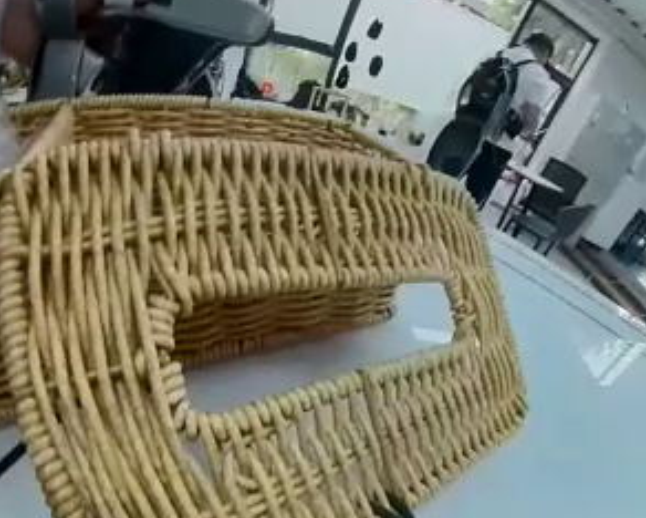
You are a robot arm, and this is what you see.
What's the camera's distance to the spot at column 321, row 85 (m)? Round it. I'd estimate 4.0 m.
Is the spot at column 556, row 133 farther from the camera than the spot at column 598, row 514, or is it the other way around? The spot at column 556, row 133, by depth.
So how far away from us is the spot at column 410, row 85 in this picture (m)? Round it. That's 3.9 m.
does the spot at column 490, row 85 sit closer to the lens than the spot at column 332, row 105 does
Write 1 for yes and 0 for no. 1
At what distance from the camera does the spot at column 602, row 144 appear (m)? Round it. About 3.2 m.
